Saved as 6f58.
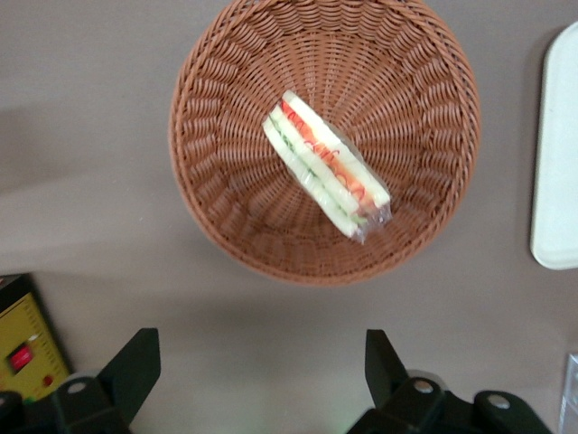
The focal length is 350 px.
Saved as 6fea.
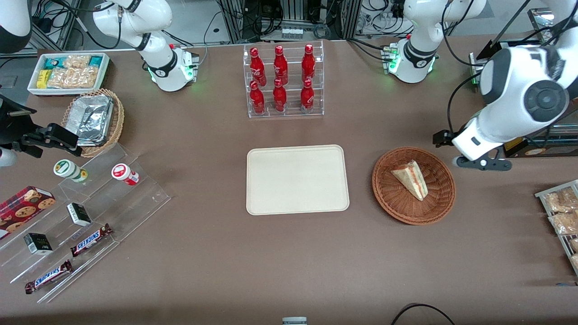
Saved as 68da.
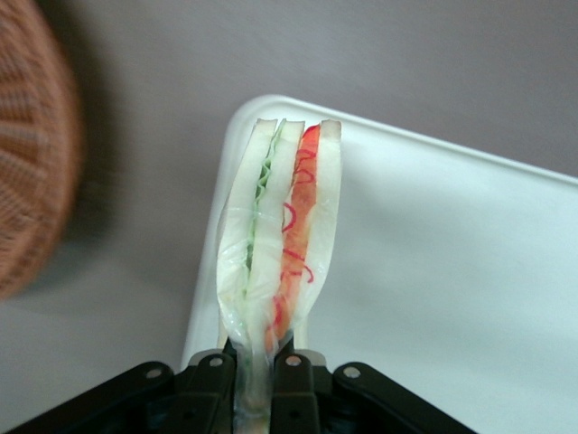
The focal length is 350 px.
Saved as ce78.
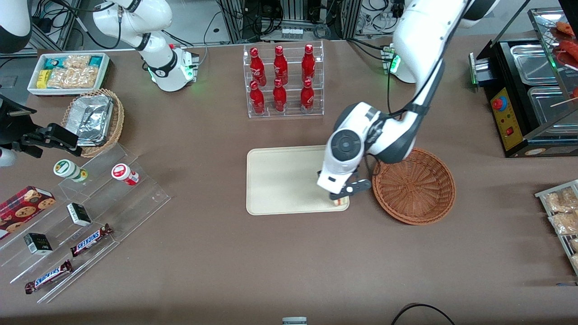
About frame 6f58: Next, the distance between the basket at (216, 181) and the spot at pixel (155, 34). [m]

roughly 0.159 m

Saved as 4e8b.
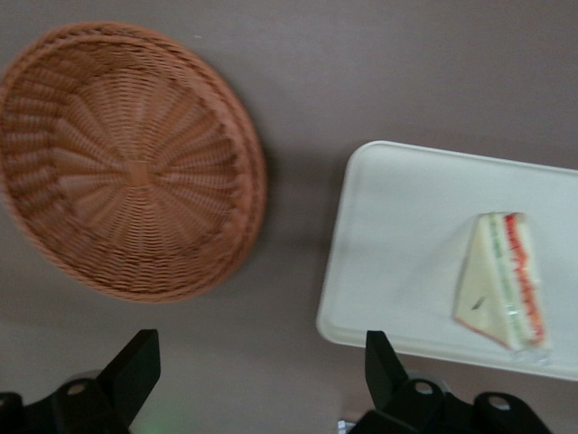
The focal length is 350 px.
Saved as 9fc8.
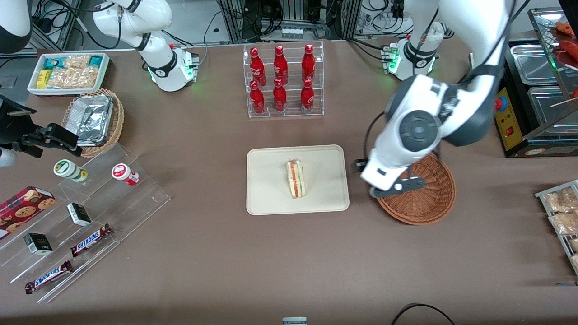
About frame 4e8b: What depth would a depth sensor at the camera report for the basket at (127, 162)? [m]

roughly 0.400 m

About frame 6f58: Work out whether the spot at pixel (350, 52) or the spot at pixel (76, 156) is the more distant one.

the spot at pixel (76, 156)

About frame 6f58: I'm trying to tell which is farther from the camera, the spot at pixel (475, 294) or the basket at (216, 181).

the spot at pixel (475, 294)

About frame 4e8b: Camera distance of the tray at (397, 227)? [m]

roughly 0.412 m

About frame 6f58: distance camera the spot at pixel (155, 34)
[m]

roughly 0.351 m

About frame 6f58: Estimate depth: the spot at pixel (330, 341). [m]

roughly 0.479 m

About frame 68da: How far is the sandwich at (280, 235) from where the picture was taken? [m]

roughly 0.160 m

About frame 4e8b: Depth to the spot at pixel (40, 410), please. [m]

roughly 0.100 m

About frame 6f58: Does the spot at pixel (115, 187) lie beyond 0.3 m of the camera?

yes

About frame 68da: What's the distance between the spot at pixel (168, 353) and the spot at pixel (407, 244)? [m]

roughly 0.227 m

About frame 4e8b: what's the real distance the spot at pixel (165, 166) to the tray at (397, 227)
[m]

roughly 0.277 m

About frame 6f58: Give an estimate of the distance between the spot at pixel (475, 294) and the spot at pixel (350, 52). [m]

roughly 0.329 m

